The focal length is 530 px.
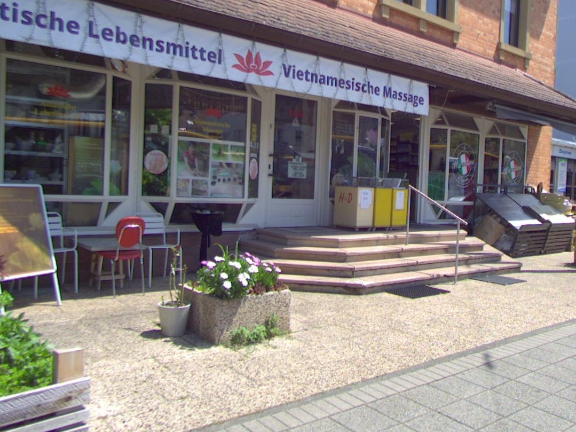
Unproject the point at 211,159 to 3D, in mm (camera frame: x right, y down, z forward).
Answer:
(-1056, -763, 7515)

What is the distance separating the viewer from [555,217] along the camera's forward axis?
36.9 ft

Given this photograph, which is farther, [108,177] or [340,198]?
[340,198]

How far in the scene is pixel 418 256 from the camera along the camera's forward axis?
25.6 ft

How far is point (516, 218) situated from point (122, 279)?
782cm

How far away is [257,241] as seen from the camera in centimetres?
781

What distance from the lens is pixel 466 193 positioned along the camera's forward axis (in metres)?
12.2

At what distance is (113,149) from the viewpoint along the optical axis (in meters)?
6.95

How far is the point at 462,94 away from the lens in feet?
34.7

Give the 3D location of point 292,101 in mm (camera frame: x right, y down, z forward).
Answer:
(90, -2051, 9843)

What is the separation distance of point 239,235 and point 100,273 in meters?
2.27

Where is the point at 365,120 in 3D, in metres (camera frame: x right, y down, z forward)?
(1.40, -1.64, 9.38)

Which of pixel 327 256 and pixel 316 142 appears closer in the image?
pixel 327 256

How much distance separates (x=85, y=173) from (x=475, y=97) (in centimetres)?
744

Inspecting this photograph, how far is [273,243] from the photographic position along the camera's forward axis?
7.52 m

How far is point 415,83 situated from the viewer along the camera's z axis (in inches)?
316

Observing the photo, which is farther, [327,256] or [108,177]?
[327,256]

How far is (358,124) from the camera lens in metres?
8.97

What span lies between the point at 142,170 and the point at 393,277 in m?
3.56

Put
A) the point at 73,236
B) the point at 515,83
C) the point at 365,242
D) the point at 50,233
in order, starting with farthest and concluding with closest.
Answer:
the point at 515,83
the point at 365,242
the point at 73,236
the point at 50,233

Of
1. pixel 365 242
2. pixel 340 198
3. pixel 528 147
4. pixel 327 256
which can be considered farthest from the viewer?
pixel 528 147

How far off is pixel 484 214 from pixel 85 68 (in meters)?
8.59

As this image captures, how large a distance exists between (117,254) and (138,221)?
4.00 feet
